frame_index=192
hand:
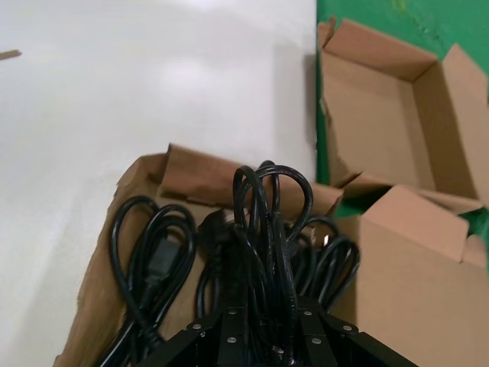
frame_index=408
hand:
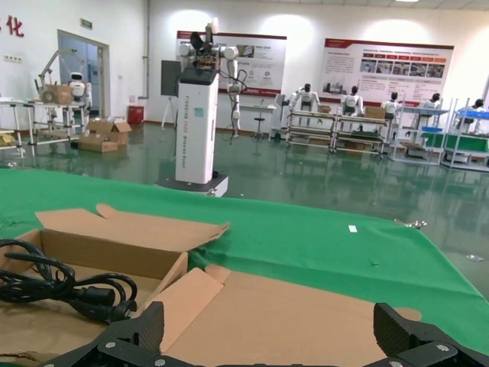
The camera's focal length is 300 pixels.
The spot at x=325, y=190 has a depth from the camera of 365.0 centimetres.
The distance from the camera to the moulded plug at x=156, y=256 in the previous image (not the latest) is 25.2 centimetres.
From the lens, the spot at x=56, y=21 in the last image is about 496.4 centimetres away.
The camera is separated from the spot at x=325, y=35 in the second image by 594.9 centimetres.
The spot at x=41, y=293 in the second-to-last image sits 23.9 centimetres from the camera.
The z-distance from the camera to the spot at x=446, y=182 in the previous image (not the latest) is 40.4 centimetres.
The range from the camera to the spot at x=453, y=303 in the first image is 34.1 centimetres.
